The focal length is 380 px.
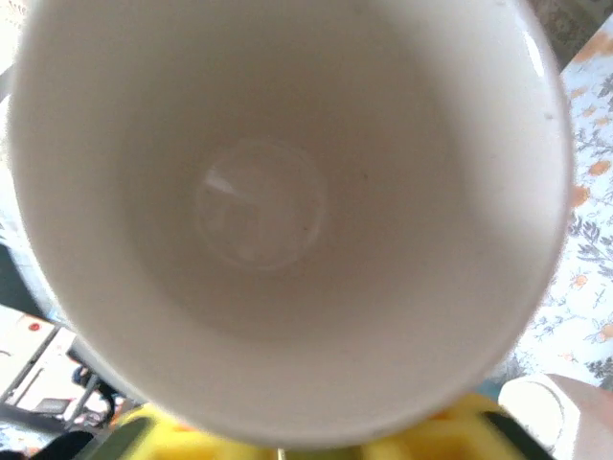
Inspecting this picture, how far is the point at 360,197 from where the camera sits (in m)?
0.104

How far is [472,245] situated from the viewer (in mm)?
73

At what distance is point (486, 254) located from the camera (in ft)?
0.228

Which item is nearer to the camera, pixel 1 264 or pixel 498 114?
pixel 498 114

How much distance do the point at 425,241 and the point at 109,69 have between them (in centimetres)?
7.3

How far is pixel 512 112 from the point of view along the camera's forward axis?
66 millimetres

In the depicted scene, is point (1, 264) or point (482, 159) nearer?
point (482, 159)

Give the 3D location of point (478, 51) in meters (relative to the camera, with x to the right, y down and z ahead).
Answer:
(0.031, -0.032, 0.067)

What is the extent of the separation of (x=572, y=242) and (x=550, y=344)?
11.3 cm

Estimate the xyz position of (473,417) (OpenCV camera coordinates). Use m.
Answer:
(0.027, 0.031, 0.061)

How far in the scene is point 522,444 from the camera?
5.4 cm

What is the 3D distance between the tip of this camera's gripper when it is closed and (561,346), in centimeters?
37.1

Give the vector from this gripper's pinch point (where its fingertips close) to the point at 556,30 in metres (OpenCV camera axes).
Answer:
(0.382, -0.345, 0.481)

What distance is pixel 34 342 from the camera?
275.0cm

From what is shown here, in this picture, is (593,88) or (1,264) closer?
(593,88)

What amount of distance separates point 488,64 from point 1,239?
90.2 cm

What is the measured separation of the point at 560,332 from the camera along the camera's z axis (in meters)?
0.368

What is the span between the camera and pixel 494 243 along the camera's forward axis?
6.9 cm

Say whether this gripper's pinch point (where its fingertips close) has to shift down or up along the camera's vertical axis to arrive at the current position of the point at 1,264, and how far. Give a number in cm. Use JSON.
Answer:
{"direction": "down", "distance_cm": 3.3}

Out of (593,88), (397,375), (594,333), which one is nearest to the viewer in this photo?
(397,375)

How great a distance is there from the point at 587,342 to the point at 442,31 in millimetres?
385

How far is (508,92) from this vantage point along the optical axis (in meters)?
0.066

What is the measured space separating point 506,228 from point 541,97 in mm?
23

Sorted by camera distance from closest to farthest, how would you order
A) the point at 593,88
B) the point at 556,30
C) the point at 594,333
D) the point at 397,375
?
the point at 397,375
the point at 594,333
the point at 593,88
the point at 556,30

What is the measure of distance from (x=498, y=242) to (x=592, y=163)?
0.464 metres

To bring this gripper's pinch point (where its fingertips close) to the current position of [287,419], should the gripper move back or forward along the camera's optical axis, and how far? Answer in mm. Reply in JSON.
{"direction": "back", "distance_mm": 39}

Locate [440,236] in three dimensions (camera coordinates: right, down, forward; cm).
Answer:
(2.9, 0.1, 8.1)
